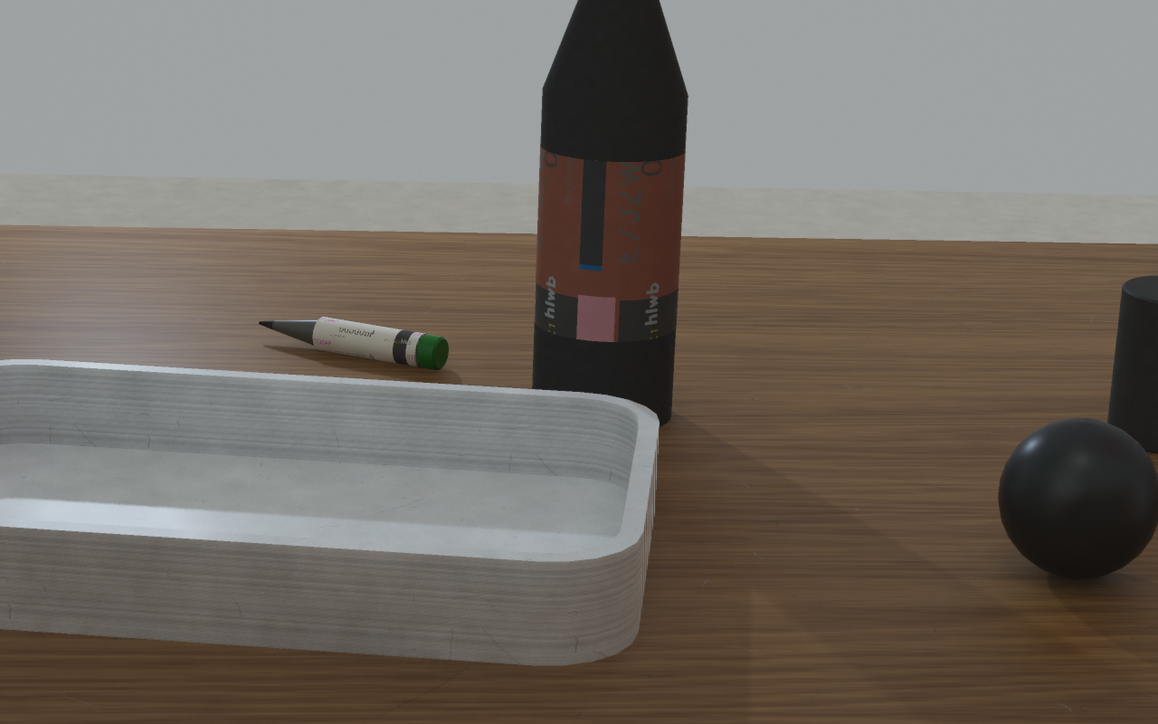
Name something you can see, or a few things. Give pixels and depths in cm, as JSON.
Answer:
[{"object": "ball", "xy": [1079, 498], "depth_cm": 78.3}]

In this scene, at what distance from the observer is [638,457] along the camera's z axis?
81.3 centimetres

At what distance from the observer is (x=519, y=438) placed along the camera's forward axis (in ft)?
2.90

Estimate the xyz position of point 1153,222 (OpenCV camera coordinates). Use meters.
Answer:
(1.374, -0.334, 5.467)

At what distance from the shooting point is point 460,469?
0.89m

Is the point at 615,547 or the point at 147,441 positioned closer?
the point at 615,547

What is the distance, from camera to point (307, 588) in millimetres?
722

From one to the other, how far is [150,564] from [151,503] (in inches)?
4.72

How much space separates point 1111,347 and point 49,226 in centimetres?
57.4

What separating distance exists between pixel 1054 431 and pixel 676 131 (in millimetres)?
214

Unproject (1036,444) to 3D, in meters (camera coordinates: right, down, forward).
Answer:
(0.160, 0.029, 0.799)

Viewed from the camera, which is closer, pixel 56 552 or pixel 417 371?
pixel 56 552

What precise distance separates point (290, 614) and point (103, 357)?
336 millimetres

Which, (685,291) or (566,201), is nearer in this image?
(566,201)

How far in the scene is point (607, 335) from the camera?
0.94 m

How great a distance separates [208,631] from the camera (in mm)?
729

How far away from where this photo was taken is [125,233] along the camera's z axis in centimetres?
125.1

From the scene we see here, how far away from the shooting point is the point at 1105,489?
2.568 feet
